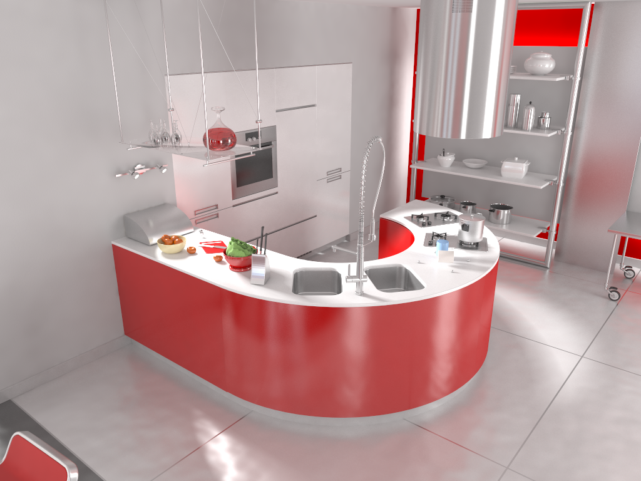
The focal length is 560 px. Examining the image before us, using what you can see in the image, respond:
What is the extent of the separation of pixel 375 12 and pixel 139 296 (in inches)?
157

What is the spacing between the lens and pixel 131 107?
401 centimetres

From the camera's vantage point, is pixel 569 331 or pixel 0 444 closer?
pixel 0 444

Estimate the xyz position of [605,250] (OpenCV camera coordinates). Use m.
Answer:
(2.92, 0.11, 5.70)

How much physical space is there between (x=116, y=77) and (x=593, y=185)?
456 cm

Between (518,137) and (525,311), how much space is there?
2071 millimetres

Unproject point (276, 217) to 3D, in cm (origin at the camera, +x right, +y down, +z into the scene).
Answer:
(-43, -23, 552)

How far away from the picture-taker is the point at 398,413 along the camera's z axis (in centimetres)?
355

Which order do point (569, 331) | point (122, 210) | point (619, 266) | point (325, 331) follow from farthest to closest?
point (619, 266) > point (569, 331) > point (122, 210) > point (325, 331)

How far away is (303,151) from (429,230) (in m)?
1.81

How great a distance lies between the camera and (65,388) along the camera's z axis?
388 cm

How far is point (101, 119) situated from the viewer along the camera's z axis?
12.6 feet

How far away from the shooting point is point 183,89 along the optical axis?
433cm

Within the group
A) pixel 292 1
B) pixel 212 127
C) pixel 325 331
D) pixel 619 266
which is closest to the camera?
pixel 325 331

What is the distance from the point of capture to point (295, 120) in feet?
17.8

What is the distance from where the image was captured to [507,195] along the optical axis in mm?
6269

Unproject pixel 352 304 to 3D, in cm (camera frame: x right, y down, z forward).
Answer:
(18, 36, 317)

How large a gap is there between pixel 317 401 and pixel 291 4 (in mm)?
3524

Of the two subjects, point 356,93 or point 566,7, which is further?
point 356,93

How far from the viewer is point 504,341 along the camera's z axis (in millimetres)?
4475

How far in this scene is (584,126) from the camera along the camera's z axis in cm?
551

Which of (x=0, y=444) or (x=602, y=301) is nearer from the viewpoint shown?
(x=0, y=444)

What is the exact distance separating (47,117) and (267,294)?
1.84 metres
